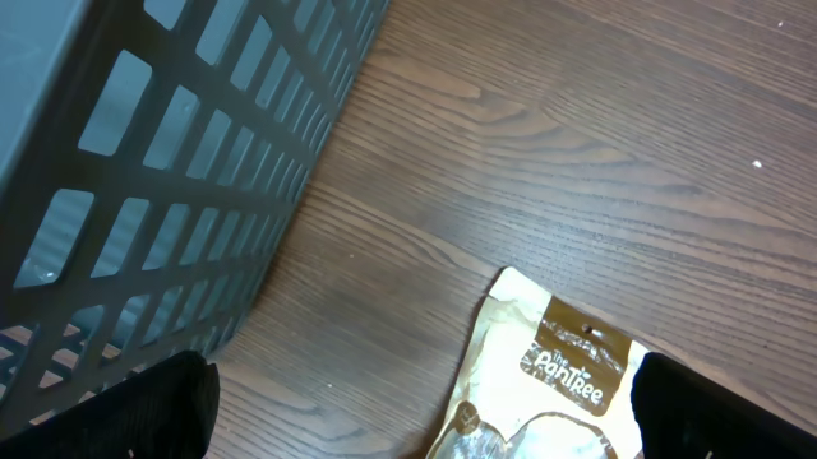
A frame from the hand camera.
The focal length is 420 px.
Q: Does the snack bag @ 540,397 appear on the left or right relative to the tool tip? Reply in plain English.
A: With the gripper as reference, the snack bag @ 540,397 sits to the right.
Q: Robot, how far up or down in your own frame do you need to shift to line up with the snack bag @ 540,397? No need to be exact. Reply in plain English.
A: According to the wrist camera, the snack bag @ 540,397 sits relative to the claw's center line at 17cm down.
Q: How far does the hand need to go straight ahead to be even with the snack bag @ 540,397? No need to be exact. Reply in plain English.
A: Looking down the gripper's axis, the fingertips are behind the snack bag @ 540,397 by 15cm.
